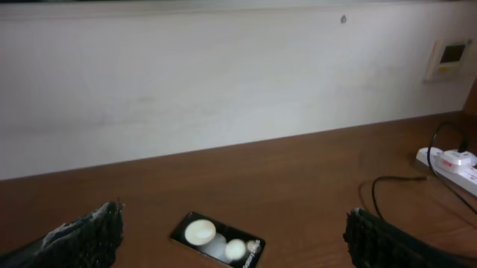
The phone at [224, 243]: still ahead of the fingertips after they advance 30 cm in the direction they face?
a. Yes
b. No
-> b
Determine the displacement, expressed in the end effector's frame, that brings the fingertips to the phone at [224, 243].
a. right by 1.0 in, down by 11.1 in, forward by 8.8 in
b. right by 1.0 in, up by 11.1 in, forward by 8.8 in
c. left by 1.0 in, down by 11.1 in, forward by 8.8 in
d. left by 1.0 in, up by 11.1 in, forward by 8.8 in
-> c
